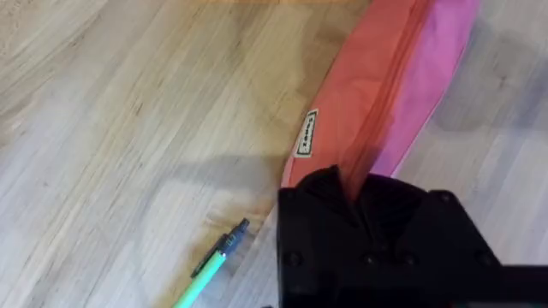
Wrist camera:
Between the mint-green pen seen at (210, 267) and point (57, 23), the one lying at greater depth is point (57, 23).
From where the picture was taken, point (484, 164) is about 27.0 centimetres away.
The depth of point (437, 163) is 27.0 centimetres.
